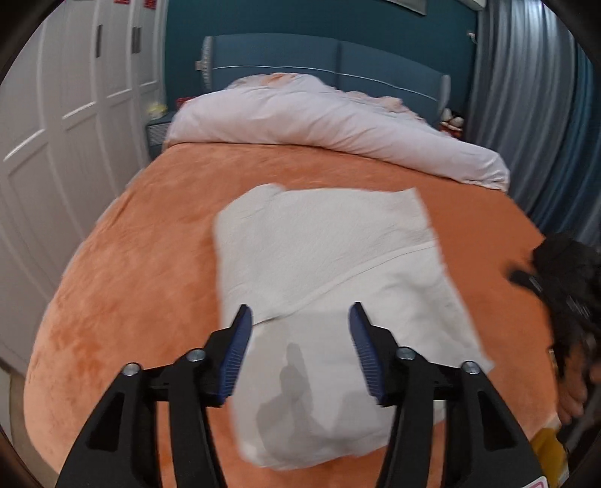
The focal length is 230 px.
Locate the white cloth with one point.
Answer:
(323,300)

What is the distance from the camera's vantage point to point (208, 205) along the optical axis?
50.2cm

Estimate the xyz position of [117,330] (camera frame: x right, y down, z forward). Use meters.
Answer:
(-0.277, 0.118, 0.256)

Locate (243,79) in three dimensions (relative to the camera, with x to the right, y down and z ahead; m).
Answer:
(-0.376, -1.143, 1.185)

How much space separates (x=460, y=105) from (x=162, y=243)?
247.3 cm

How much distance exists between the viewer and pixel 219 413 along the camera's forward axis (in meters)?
0.215

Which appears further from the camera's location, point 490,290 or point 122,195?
point 122,195

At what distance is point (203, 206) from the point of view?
0.498m

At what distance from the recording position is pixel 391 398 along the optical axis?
62mm

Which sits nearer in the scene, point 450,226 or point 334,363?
point 334,363

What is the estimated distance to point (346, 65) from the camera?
1.215 metres

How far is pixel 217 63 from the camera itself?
113.1 cm

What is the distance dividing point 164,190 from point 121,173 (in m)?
1.022

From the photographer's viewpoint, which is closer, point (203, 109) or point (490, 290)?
point (490, 290)

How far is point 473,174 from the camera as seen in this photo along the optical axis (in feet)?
2.703

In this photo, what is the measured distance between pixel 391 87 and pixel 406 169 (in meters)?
1.043

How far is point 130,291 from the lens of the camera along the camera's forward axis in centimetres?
31.0

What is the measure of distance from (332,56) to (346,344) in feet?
5.758
